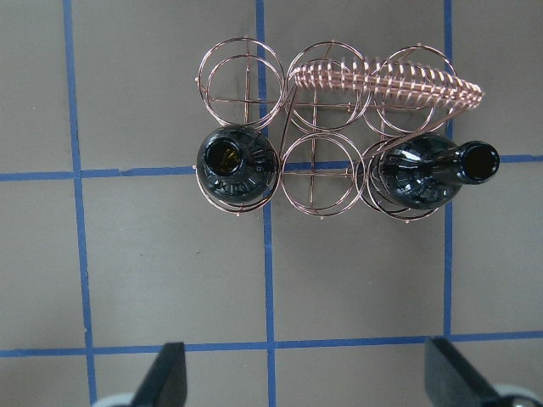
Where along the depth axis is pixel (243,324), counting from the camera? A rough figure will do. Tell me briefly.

Pixel (243,324) lies at roughly 53 centimeters from the camera.

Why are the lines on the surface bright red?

They aren't red; they're blue.

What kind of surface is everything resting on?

It's a flat, plain grey surface marked with a grid of lines.

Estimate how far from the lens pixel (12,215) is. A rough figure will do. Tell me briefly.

Pixel (12,215) lies at roughly 51 centimeters from the camera.

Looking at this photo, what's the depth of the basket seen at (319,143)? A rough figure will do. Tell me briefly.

The depth at the basket seen at (319,143) is 51 centimeters.

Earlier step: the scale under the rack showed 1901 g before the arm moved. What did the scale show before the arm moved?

1901 g

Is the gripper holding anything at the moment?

No, its dark fingers are open and there is nothing between them.

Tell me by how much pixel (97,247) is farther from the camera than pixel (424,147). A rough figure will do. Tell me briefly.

The range offset of pixel (97,247) beyond pixel (424,147) is 18 centimeters.

